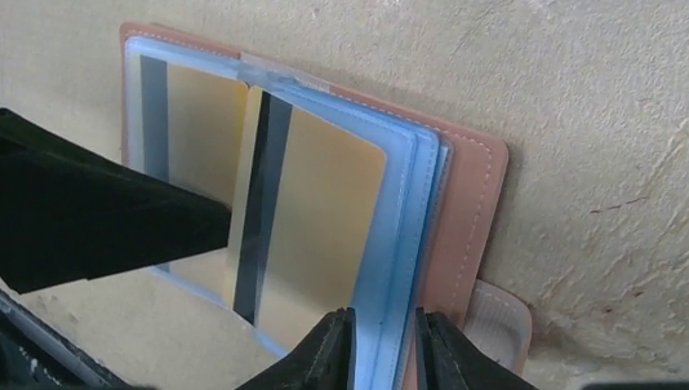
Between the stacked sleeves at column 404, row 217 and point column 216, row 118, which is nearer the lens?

the stacked sleeves at column 404, row 217

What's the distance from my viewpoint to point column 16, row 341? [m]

around 0.382 m

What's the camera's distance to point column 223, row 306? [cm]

around 23.8 cm

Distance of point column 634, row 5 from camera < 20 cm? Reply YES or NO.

YES

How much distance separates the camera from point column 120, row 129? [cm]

around 25.3 cm

